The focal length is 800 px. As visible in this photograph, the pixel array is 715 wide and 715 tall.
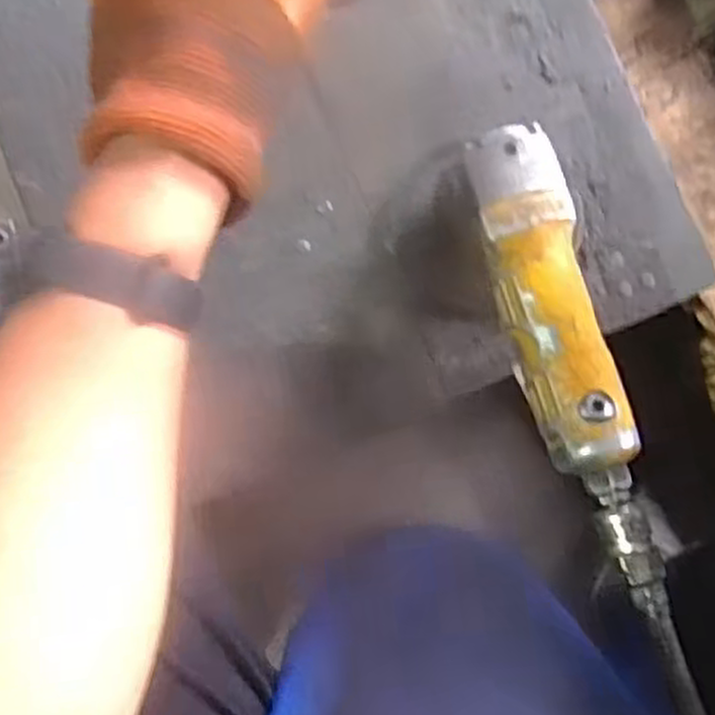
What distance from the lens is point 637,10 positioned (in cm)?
68.1

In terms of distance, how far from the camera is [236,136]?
0.241 metres

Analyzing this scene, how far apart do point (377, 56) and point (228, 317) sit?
0.176 m

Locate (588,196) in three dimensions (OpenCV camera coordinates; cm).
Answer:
(13.3, -9.4, 47.9)

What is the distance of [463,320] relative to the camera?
1.477ft

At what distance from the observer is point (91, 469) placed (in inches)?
9.20

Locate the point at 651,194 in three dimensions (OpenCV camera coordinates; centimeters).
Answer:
(16.9, -9.4, 47.8)

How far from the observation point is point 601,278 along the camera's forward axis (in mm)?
479

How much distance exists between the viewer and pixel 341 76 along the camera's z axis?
47.6 cm

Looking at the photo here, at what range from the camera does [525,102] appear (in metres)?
0.478

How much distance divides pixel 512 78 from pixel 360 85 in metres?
0.089

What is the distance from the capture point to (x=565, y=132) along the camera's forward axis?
0.479 m

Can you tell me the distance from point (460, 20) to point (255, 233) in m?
0.175

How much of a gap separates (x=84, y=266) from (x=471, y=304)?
260mm

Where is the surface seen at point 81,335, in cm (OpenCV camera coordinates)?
(-8.2, -0.6, 23.0)

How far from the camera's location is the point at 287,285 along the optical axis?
45.9 centimetres
